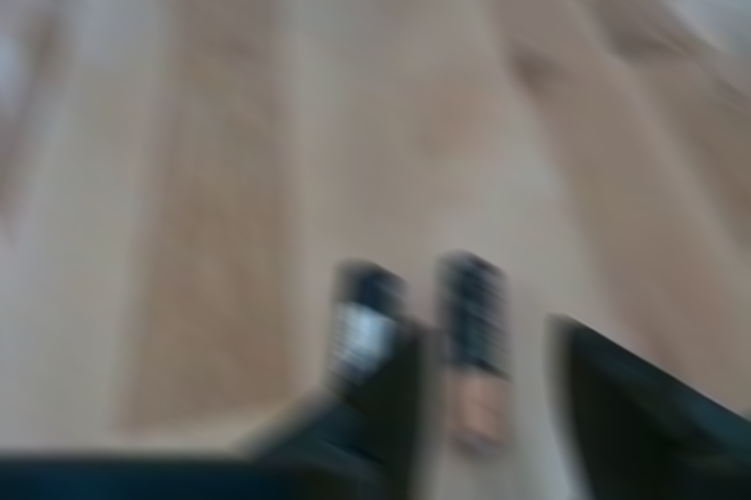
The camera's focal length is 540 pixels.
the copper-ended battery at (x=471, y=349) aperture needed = 1.3 cm
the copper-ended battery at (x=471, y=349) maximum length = 5.1 cm
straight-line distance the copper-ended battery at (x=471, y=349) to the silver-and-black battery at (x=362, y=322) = 2.8 cm
